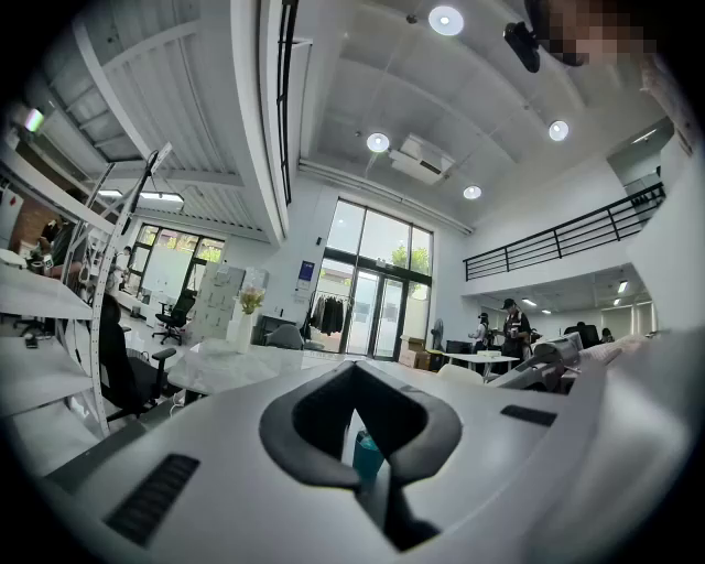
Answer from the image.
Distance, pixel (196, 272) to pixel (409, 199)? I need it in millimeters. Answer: 6189 mm
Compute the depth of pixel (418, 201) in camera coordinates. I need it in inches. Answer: 179.9 in
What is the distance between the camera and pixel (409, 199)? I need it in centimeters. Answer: 454.3 cm
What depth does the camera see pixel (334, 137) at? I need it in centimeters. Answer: 375.8 cm
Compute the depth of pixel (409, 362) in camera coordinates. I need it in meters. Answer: 3.744 m
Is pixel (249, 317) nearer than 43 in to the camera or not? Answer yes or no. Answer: yes
